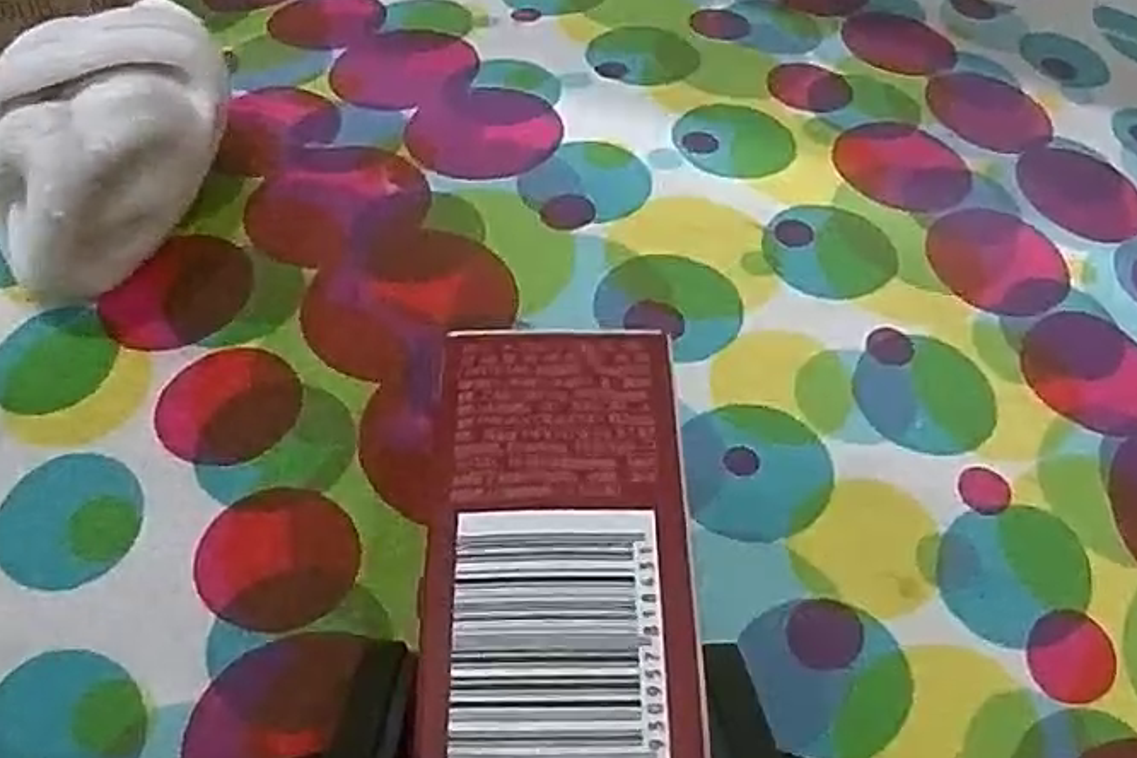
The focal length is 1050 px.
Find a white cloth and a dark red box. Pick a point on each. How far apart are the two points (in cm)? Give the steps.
White cloth: pixel (96, 127), depth ~ 14.9 cm
Dark red box: pixel (560, 704), depth ~ 9.9 cm
Offset in the image plane ~ 10.2 cm
Depth offset = 14.9 - 9.9 = 5.0 cm
Total distance = sqrt(offset in the image plane**2 + depth offset**2) = sqrt(10.2**2 + 5.0**2) = 11.4 cm
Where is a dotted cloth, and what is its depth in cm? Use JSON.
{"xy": [1120, 419], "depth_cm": 15.7}
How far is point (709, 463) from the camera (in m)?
0.153
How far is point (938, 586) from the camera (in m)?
0.139
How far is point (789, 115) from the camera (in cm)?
20.7
